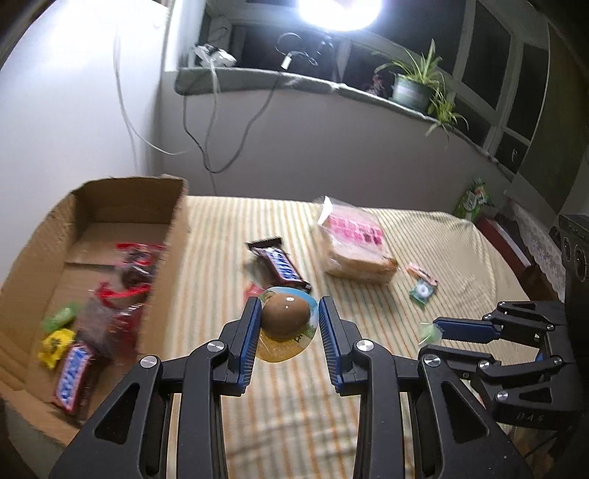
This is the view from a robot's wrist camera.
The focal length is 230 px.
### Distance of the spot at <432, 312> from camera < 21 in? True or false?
true

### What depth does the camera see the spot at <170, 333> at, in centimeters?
I'd estimate 16 cm.

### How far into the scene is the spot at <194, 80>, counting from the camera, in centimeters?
About 42 cm.

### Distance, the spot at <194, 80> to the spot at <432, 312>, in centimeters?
approx 67 cm

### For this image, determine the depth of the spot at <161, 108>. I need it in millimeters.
The spot at <161, 108> sits about 459 mm away.

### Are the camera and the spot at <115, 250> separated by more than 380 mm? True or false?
false

